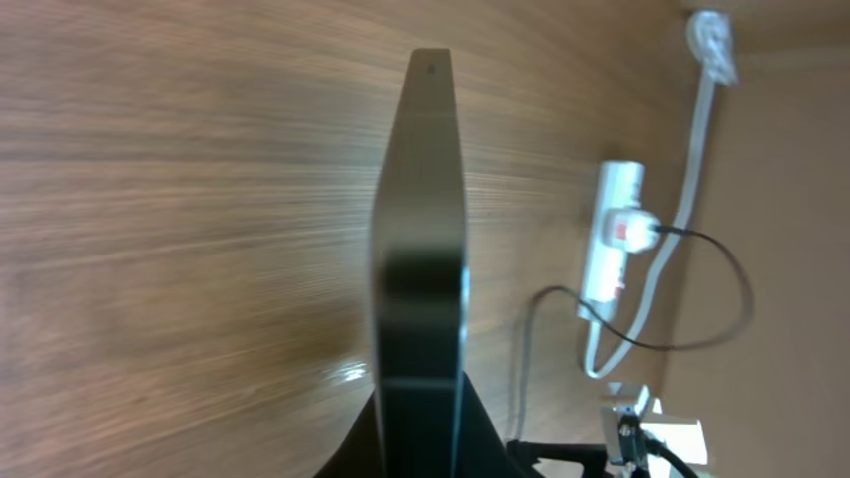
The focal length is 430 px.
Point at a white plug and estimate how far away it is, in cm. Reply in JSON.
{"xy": [630, 234], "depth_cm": 49.7}
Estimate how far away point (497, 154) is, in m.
0.387
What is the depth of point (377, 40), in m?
0.284
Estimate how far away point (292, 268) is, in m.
0.275
